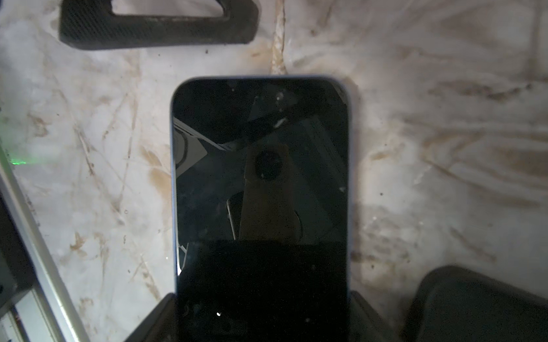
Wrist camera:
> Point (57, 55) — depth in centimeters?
Around 14 centimetres
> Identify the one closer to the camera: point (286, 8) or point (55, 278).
Point (286, 8)
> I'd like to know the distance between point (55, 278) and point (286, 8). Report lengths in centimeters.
Around 21 centimetres
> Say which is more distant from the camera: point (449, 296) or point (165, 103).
Point (165, 103)
